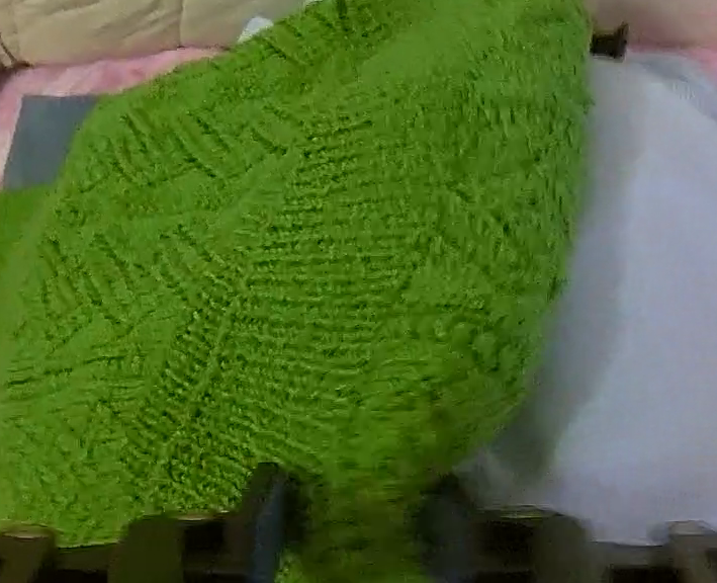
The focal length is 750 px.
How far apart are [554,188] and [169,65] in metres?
0.388

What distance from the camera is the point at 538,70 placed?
0.215 meters

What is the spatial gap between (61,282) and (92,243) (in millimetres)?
20

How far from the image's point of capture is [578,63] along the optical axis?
22.4cm

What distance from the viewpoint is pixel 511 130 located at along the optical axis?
0.204 meters

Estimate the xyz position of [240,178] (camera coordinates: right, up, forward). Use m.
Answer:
(-0.043, 0.041, 0.269)

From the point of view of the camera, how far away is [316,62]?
0.295 m

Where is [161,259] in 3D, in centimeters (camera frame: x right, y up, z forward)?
(-6.8, 1.1, 25.6)

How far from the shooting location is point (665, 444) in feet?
0.561

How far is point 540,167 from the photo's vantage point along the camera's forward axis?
0.197 metres

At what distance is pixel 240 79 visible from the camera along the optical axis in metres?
0.315

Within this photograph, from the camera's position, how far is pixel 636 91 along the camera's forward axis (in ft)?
0.779

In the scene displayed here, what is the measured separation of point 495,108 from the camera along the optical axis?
0.210 meters

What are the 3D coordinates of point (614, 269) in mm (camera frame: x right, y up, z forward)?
(71, 6, 202)

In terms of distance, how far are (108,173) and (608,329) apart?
0.704ft
